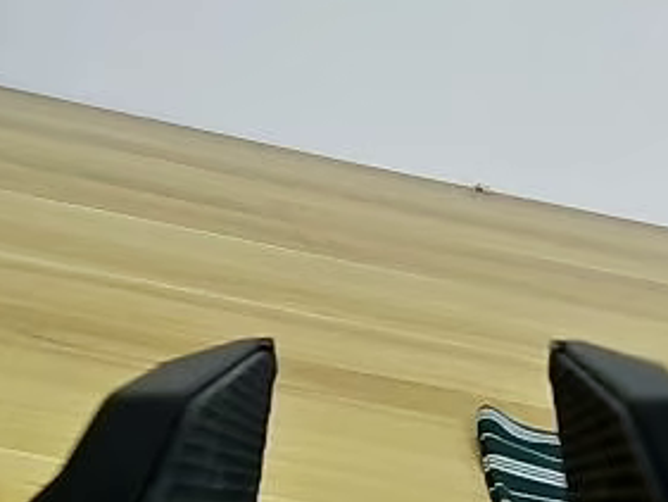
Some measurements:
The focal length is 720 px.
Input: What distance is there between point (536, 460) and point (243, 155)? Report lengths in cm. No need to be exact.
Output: Measured point to point, point (536, 460) and point (243, 155) are 53 cm apart.
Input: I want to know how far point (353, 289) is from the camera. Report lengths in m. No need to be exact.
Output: In camera coordinates, point (353, 289) has a depth of 0.51 m.
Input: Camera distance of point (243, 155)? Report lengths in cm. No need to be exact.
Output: Relative to the camera, point (243, 155) sits at a depth of 79 cm.
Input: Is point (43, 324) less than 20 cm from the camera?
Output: Nope
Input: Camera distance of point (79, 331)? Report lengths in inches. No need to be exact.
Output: Point (79, 331) is at a depth of 15 in.
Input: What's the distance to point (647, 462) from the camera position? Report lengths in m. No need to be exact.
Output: Point (647, 462) appears at a camera distance of 0.06 m.
